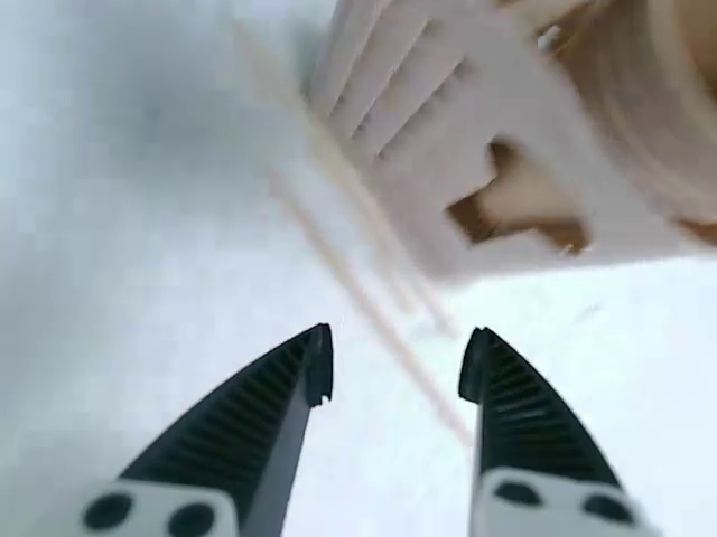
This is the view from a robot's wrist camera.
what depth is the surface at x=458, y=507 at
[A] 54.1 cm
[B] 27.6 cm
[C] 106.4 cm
B
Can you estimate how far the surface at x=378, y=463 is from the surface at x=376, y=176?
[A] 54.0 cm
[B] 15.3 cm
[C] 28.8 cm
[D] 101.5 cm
B
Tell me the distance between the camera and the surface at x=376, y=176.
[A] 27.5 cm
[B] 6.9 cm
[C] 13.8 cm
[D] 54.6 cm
A
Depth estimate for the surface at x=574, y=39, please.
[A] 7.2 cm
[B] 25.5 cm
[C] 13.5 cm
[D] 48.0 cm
C
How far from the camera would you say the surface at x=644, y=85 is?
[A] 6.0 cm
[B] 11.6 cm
B
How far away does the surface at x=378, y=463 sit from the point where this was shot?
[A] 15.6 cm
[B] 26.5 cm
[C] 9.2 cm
B
